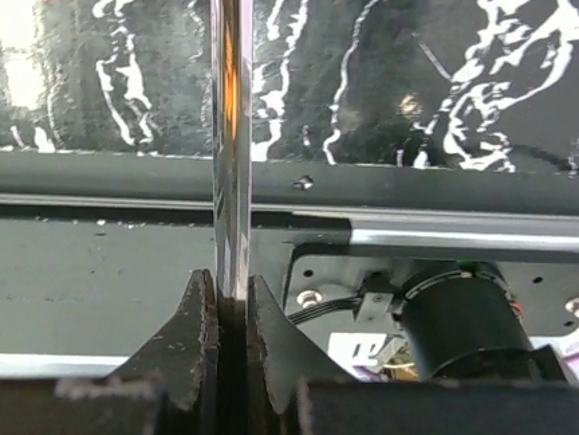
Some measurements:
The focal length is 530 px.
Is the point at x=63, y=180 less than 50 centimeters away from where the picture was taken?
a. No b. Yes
b. Yes
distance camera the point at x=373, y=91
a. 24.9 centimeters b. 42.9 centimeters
a. 24.9 centimeters
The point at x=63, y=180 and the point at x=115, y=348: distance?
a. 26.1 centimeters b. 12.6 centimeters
b. 12.6 centimeters
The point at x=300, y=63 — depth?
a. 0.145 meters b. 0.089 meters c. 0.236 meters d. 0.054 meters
c. 0.236 meters
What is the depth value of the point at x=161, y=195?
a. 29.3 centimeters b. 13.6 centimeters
a. 29.3 centimeters
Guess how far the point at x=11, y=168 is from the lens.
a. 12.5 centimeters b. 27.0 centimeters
b. 27.0 centimeters
